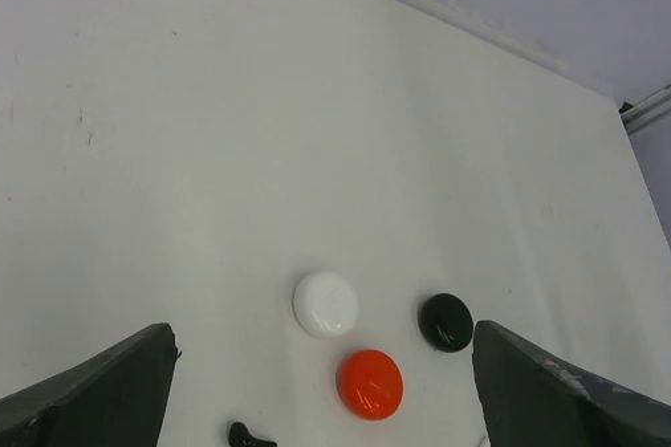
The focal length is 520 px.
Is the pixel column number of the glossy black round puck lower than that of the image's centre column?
No
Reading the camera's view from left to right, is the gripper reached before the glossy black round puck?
Yes
